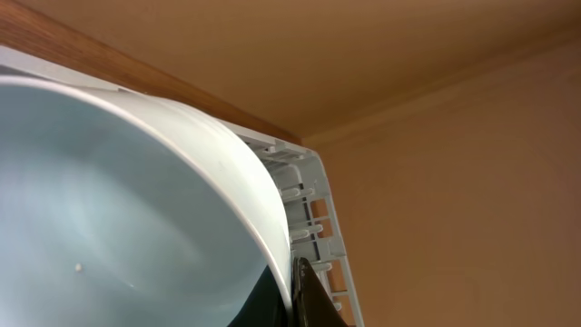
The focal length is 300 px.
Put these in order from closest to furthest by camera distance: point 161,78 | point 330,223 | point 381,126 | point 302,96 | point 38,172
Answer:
point 38,172, point 161,78, point 330,223, point 302,96, point 381,126

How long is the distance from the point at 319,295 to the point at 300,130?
23.80 inches

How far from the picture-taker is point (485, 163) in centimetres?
55.1

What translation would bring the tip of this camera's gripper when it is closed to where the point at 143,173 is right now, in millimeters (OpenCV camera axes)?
(-66, -30, 39)

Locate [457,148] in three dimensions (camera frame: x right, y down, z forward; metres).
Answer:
(0.332, -0.028, 0.575)

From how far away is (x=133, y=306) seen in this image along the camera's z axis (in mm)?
144

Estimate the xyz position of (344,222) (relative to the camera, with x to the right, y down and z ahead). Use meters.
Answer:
(0.126, 0.133, 0.651)

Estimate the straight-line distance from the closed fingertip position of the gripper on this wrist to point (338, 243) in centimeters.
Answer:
37.6

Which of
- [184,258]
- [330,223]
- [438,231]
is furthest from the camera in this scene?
[438,231]

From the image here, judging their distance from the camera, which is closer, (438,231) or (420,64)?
(420,64)

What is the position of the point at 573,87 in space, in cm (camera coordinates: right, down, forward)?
(49.7, -13.1, 50.9)

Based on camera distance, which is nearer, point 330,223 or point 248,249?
point 248,249

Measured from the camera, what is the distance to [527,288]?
50.1 centimetres

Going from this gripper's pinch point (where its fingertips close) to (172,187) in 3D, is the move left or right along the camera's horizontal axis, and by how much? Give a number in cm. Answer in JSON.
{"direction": "left", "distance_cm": 5.4}

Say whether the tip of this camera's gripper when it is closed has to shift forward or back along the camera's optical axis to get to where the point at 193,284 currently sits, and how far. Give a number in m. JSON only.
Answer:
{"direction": "forward", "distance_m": 0.056}

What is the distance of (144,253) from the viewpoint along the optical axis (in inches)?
5.81

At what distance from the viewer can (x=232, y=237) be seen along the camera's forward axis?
13.9 centimetres

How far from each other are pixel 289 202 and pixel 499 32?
427 mm

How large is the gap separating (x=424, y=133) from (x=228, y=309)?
56.8 centimetres

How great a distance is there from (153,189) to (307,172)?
1.158 ft

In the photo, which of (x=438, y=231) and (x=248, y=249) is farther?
(x=438, y=231)

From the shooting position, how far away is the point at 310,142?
2.305 feet

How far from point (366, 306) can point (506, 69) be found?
54.1 centimetres

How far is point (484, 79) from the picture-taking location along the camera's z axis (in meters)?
0.567

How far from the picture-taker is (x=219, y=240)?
143 millimetres

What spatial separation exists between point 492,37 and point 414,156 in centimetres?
24.3

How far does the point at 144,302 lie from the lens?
0.147m
